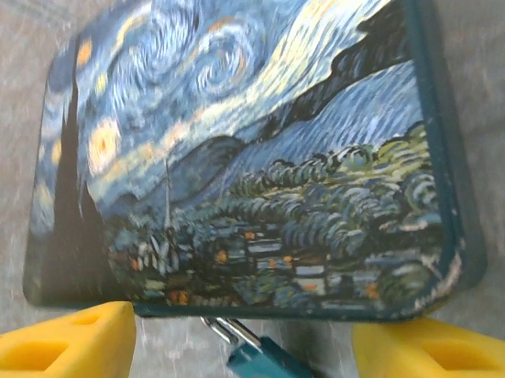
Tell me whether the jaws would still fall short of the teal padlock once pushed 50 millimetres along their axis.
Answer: no
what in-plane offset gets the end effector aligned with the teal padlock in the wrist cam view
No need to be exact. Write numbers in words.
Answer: right: seven millimetres, then down: forty-seven millimetres
